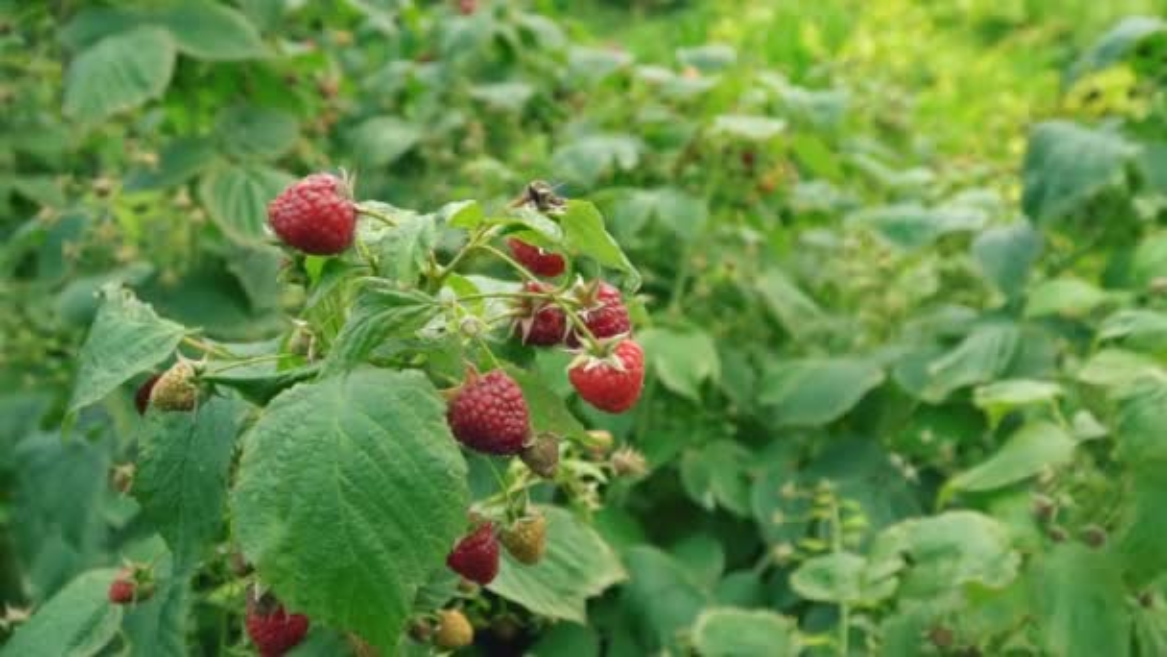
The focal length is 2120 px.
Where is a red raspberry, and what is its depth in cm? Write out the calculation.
Pixel: (490, 413)
Edges: (465, 383), (519, 450)
Size in the image = sqrt((519 - 465)**2 + (450 - 383)**2) = 86 px
True size ~ 2.1 cm
Depth = focal length * true size / size in the image = 2120 * 2.1 / 86 = 51.8 cm
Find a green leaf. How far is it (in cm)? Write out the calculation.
Pixel: (187, 475)
Edges: (175, 567), (202, 404)
Size in the image = sqrt((202 - 175)**2 + (567 - 404)**2) = 165 px
True size ~ 4.3 cm
Depth = focal length * true size / size in the image = 2120 * 4.3 / 165 = 55.2 cm
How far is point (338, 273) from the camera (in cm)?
53.8
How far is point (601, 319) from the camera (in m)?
0.541
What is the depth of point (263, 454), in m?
0.507
